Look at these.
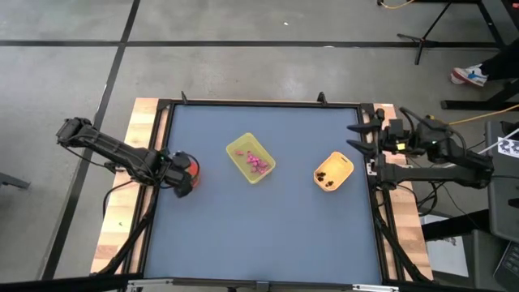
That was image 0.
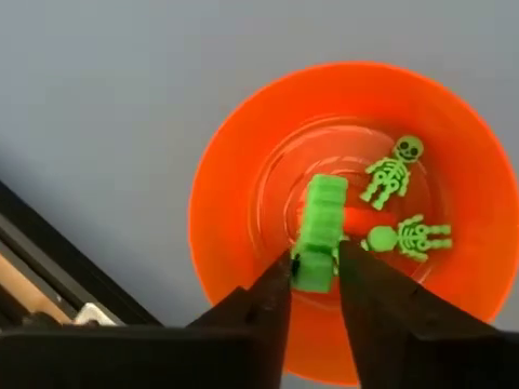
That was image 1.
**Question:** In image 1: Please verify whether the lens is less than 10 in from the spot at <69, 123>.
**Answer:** Yes.

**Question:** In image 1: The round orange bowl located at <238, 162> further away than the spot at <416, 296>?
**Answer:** Yes.

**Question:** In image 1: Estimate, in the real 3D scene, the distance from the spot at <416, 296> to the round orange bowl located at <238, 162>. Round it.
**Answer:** Roughly 4 in.

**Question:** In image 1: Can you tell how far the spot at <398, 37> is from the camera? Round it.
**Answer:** Roughly 6 in.

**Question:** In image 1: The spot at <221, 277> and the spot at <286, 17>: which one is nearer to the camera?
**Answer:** The spot at <221, 277>.

